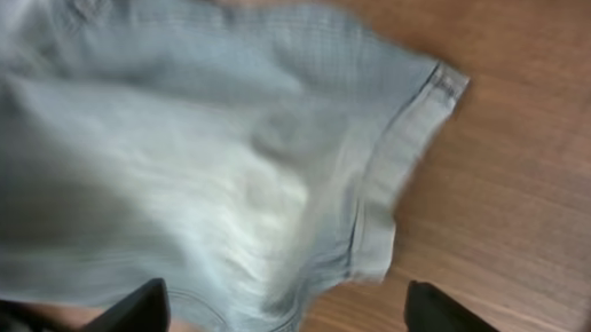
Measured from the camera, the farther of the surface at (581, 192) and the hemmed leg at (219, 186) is the hemmed leg at (219, 186).
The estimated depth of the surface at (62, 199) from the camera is 35 cm.
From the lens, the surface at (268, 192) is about 31 cm away.
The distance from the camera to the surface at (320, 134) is 30 cm.
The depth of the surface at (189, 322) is 38 cm.
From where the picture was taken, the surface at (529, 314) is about 29 cm away.
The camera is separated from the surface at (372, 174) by 30 cm.
